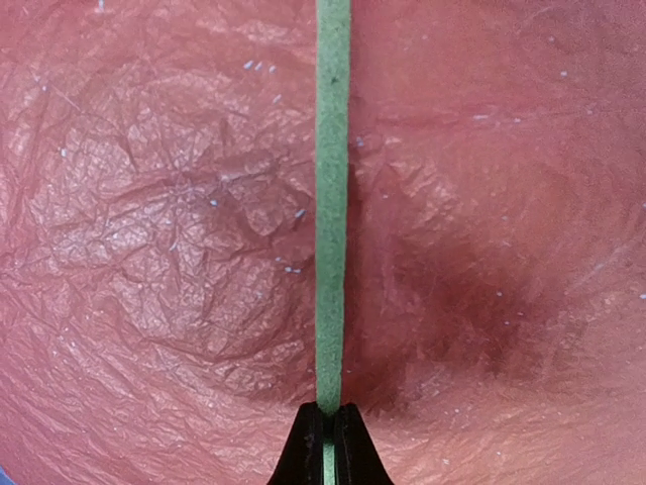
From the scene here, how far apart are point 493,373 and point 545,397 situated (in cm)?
3.1

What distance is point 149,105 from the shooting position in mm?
74

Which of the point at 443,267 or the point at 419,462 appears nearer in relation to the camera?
the point at 443,267

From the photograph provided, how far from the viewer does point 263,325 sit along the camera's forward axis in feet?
0.298

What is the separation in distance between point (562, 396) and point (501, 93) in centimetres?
10.8

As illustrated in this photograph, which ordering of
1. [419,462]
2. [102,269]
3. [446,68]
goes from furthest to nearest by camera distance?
[419,462] > [102,269] > [446,68]

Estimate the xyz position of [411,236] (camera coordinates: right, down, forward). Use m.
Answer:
(0.021, -0.001, 0.081)

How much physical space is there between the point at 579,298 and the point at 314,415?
8.5 centimetres

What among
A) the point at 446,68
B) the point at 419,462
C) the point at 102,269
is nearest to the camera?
the point at 446,68

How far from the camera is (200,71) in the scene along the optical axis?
7.1 centimetres

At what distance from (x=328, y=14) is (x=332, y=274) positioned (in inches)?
2.30

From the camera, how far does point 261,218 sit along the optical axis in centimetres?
8.0

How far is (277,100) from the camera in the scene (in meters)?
0.071

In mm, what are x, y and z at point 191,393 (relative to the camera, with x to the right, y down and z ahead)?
(-45, 52, 103)

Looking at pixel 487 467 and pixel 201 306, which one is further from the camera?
pixel 487 467

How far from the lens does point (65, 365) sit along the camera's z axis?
104 mm

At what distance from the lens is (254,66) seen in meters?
0.070

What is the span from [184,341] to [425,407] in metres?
0.079

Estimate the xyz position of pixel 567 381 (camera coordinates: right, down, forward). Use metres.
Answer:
(0.087, 0.050, 0.095)

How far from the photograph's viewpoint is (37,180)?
0.081 metres

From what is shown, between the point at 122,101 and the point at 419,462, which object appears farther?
the point at 419,462

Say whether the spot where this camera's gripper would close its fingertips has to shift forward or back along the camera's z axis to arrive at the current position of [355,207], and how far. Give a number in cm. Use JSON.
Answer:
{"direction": "back", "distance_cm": 1.8}

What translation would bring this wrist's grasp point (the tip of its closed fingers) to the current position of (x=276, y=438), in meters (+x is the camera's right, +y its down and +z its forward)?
(-0.018, 0.017, 0.013)

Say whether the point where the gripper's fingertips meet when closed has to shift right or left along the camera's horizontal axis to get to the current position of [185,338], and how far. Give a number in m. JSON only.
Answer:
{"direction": "left", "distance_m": 0.044}

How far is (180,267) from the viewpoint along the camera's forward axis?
0.088 metres

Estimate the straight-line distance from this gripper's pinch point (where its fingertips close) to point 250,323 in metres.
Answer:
0.037
